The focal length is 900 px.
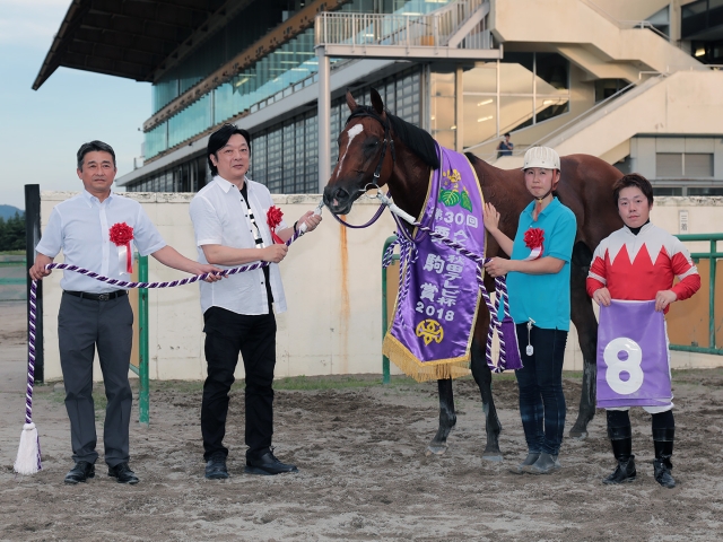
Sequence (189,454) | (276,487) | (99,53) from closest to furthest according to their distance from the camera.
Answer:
(276,487) < (189,454) < (99,53)

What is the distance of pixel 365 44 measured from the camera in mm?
22469

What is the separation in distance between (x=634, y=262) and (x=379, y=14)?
20703mm

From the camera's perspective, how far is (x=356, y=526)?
154 inches

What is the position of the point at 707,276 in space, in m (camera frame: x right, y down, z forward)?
(3.21, 0.05, 8.35)

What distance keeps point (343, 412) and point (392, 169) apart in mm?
2548

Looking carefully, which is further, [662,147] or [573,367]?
[662,147]

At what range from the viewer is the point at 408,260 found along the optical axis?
552cm

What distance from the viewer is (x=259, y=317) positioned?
195 inches

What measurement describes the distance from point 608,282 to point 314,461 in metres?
1.99

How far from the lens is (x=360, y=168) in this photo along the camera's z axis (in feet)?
16.5

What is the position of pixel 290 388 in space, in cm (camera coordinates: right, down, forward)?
(-67, 111, 849)

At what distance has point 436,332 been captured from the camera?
5.41 metres

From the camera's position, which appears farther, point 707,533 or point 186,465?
point 186,465

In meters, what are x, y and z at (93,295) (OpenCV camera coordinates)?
(-1.42, 0.13, 4.76)

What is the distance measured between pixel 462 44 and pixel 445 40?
73cm

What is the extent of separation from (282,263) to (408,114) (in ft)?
53.2

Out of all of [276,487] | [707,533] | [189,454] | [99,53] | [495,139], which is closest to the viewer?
[707,533]

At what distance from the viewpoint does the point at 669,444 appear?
4.65 m

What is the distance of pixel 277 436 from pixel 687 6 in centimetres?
2634

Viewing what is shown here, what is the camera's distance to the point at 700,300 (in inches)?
340

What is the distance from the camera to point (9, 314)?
17.0 metres

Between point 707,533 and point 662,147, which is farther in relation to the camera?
point 662,147
